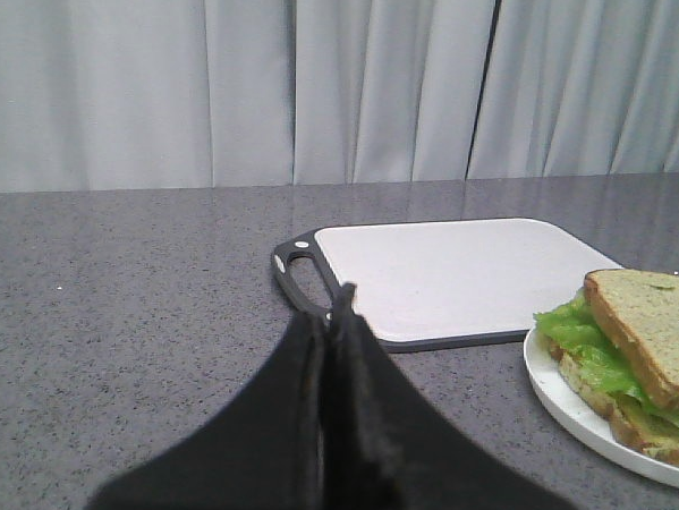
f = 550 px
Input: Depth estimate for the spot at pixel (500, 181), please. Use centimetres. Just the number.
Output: 87.4
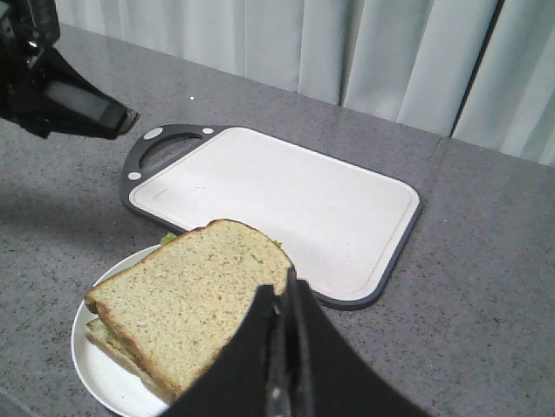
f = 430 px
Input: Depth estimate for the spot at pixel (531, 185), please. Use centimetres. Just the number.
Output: 60.9
